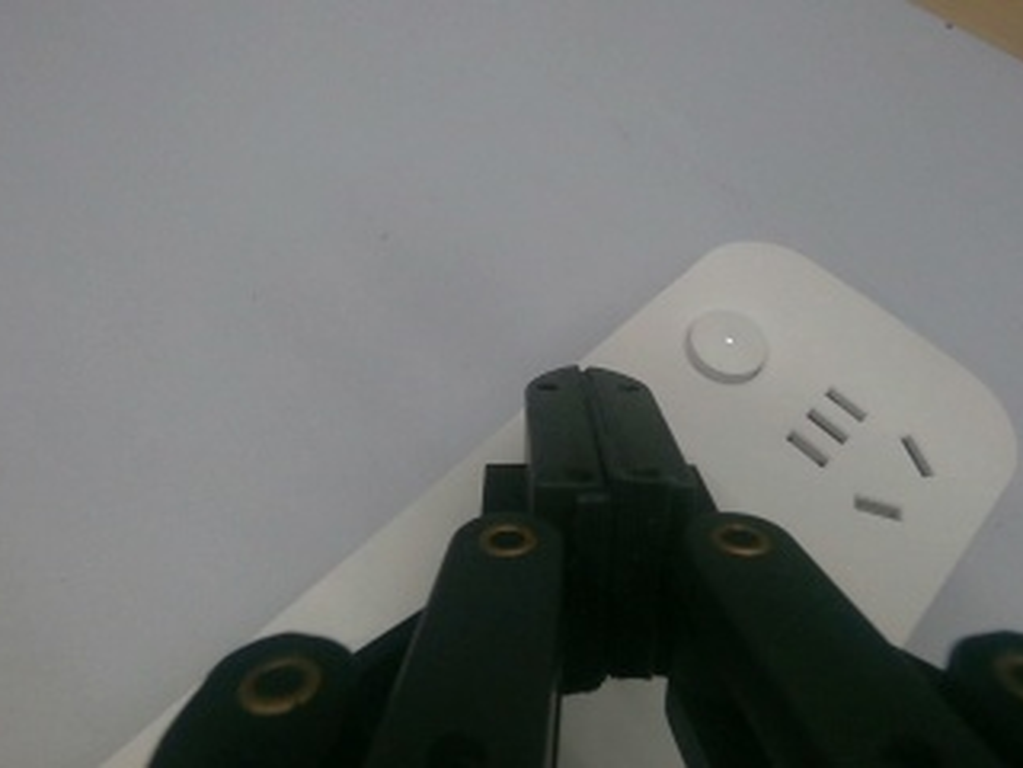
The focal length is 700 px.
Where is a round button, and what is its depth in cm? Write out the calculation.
Location: (727, 350)
Edge pixels: (688, 347), (765, 347)
Apparent size = 765 - 688 = 77 px
True size ≈ 1.5 cm
Depth = focal length · true size / apparent size = 700 · 1.5 / 77 = 13.6 cm
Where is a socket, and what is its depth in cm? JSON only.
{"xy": [858, 449], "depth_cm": 12.0}
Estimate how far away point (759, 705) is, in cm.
5.2
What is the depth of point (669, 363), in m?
0.127
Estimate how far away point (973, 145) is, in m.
0.217
